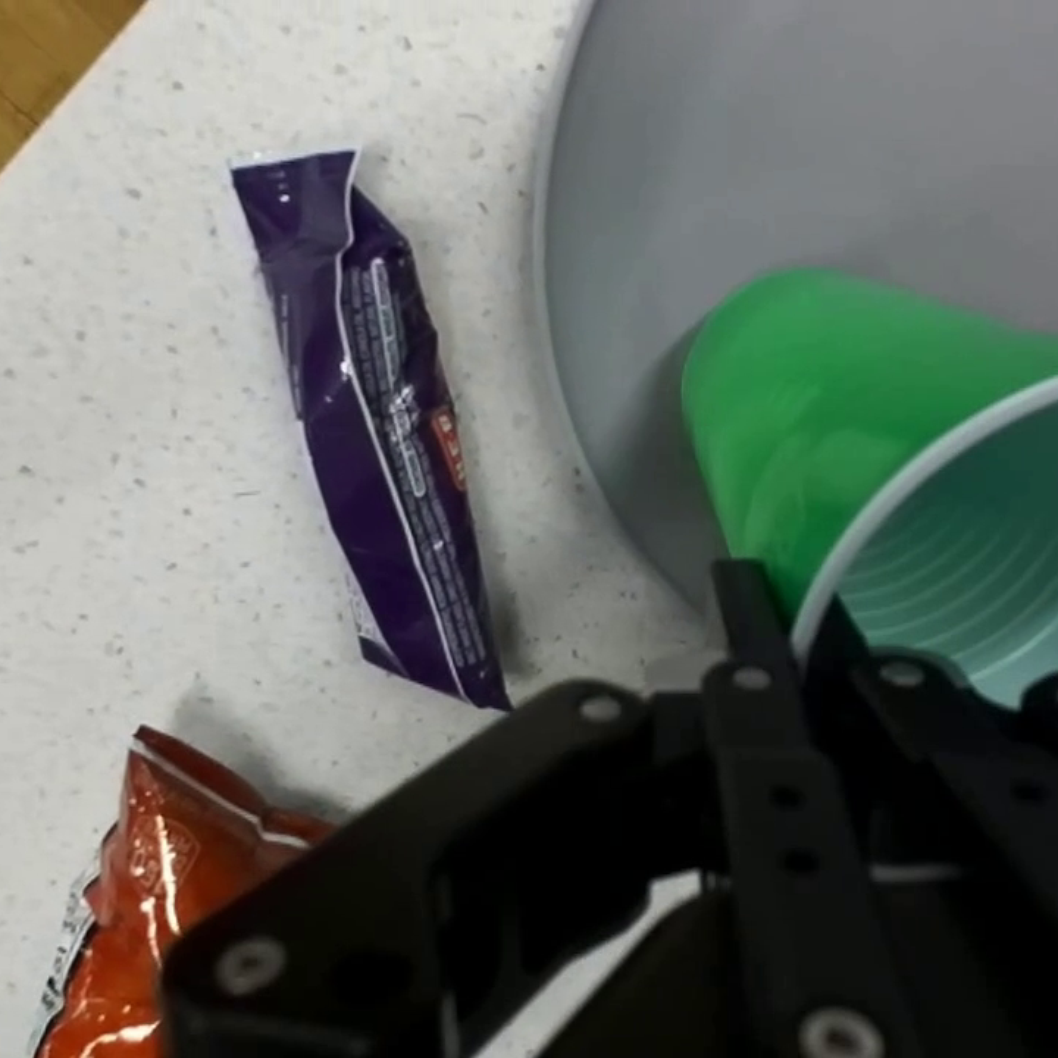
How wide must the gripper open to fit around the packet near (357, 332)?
1.4 in
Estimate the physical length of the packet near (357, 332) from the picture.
5.3 in
